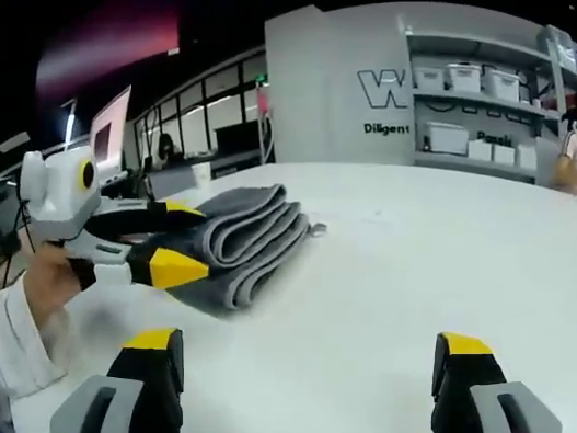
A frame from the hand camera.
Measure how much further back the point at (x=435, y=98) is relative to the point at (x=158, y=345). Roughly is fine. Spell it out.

one hundred sixty-one centimetres

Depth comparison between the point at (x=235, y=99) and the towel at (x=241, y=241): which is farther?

the point at (x=235, y=99)

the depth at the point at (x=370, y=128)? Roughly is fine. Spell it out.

two hundred thirty-eight centimetres

